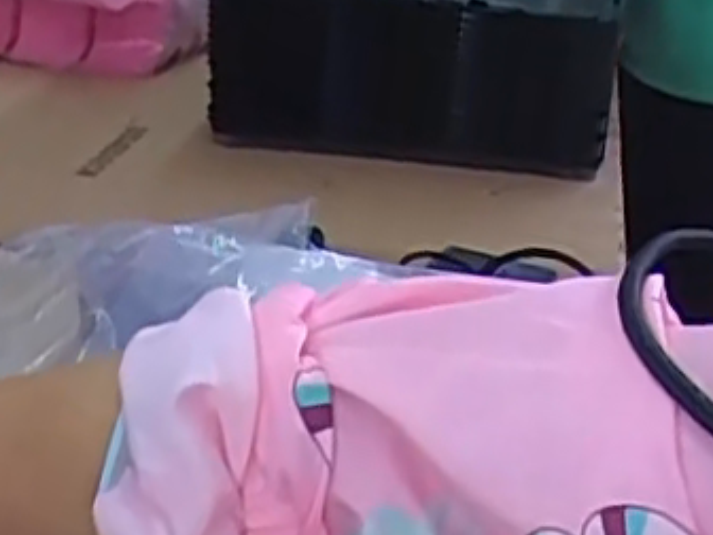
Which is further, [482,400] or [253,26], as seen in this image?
[253,26]

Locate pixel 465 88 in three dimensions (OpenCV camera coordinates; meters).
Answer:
(0.101, -0.165, 1.109)

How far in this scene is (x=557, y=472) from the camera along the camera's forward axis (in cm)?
25.9

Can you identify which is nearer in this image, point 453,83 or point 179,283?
point 179,283

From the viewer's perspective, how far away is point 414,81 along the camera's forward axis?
1.11 m

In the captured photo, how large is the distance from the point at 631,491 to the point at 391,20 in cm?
80.9

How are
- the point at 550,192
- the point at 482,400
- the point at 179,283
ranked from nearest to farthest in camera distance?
the point at 482,400 < the point at 179,283 < the point at 550,192

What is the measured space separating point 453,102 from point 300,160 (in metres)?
0.18

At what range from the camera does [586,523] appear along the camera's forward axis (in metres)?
0.25

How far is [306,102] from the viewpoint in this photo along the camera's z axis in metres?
1.02

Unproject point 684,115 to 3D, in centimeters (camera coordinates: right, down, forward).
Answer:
(42.5, -19.6, 154.6)

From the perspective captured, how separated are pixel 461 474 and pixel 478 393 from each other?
0.02 metres

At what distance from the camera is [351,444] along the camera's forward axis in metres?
0.28

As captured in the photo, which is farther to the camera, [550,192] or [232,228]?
[550,192]

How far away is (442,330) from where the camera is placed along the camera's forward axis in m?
0.29

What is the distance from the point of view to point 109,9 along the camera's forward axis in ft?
3.86

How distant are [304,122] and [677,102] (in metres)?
0.66

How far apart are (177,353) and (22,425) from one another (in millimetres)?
38

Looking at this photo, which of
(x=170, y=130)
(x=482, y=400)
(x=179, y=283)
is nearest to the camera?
(x=482, y=400)

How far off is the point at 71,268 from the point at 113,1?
60.1cm

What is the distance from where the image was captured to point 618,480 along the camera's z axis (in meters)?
0.25

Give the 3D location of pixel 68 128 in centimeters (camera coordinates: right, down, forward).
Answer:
(-26.8, -13.0, 114.5)

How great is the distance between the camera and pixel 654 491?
24.9 cm
